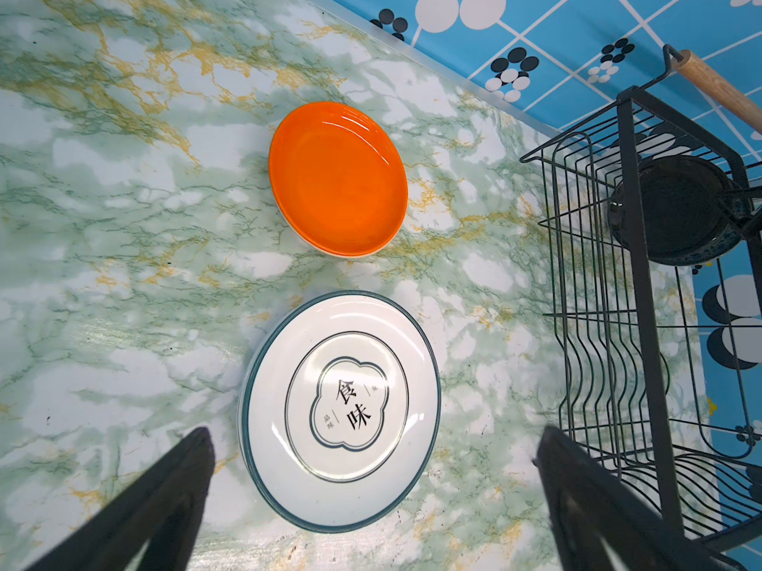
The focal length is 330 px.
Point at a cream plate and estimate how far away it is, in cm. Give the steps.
Position in the image: (338, 409)
Opposite edges: (239, 411), (439, 411)
Span in pixels = 439 − 239 = 200 px
Physical span ≈ 18.3 cm
Distance = focal length × physical span ÷ span in pixels = 330 × 18.3 ÷ 200 = 30.2 cm
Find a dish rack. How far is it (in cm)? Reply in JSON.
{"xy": [595, 310], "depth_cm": 53.0}
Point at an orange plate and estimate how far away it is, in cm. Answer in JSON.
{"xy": [335, 164], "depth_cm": 35.5}
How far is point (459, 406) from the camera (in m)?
0.386
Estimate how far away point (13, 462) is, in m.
0.221
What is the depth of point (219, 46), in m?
0.331
